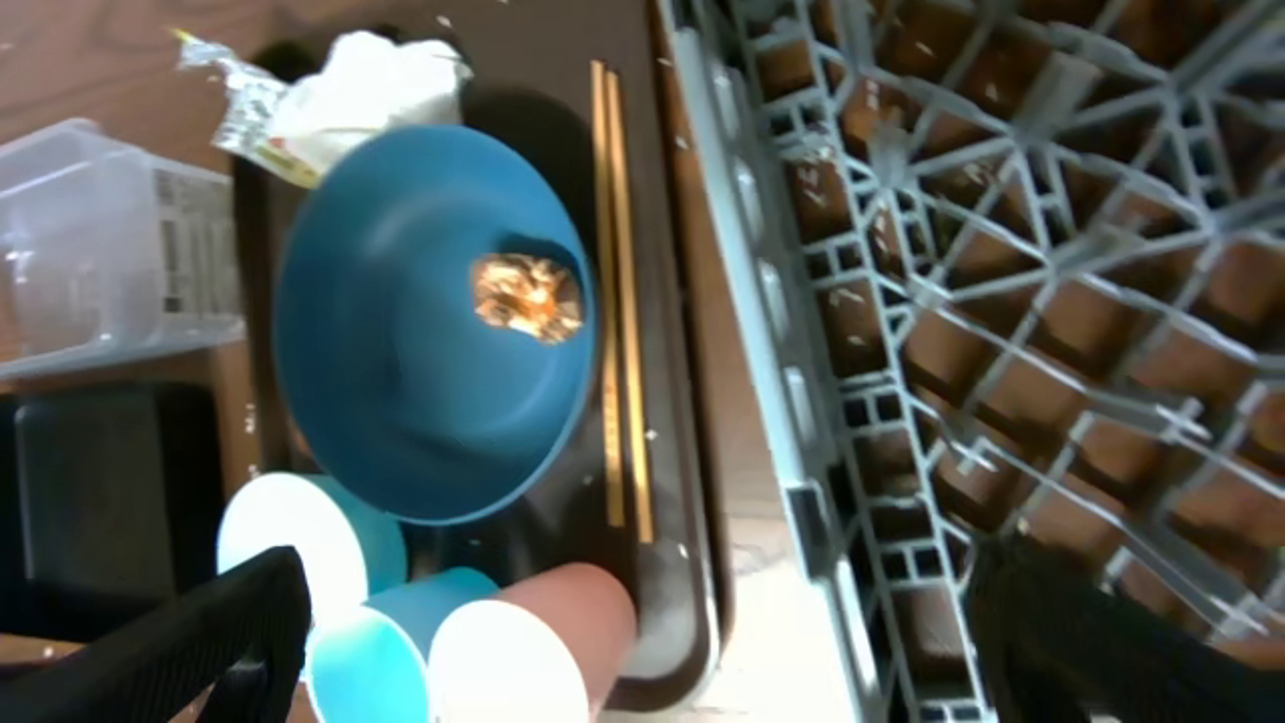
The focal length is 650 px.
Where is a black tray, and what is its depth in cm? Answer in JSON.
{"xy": [529, 43], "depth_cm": 35.5}
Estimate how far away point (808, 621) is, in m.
0.306
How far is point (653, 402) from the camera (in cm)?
33.1
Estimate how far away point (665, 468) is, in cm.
32.9
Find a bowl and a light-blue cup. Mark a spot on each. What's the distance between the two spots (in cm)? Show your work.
Bowl: at (434, 400), depth ≈ 38.3 cm
Light-blue cup: at (372, 643), depth ≈ 32.6 cm
Difference across the image ≈ 11.9 cm
Depth difference = 38.3 − 32.6 = 5.7 cm
Total distance = √(difference across the image² + depth difference²) = √(11.9² + 5.7²) = 13.2 cm
